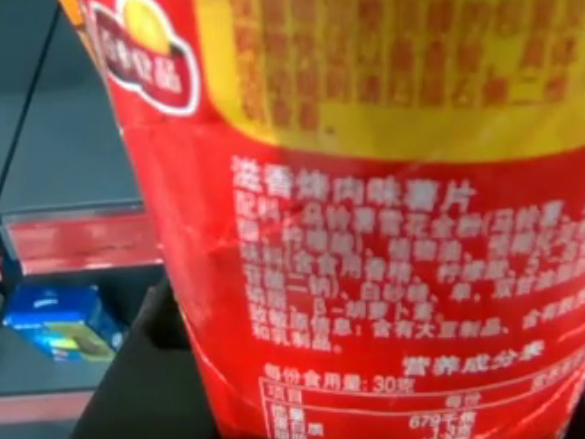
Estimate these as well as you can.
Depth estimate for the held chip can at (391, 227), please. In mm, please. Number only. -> 47
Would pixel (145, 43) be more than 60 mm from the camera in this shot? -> No
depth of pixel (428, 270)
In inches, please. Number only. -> 2.0
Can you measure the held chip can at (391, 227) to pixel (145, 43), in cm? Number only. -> 2.4
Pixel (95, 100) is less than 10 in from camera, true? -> No
